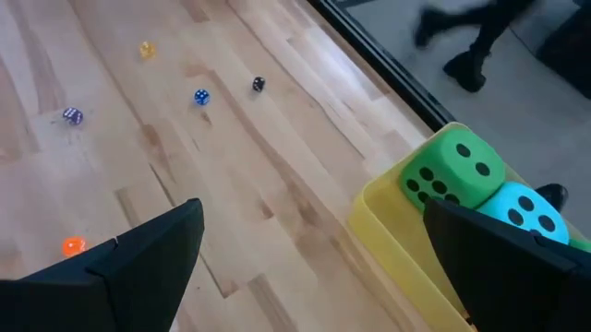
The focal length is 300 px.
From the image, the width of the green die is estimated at 10.4 cm.
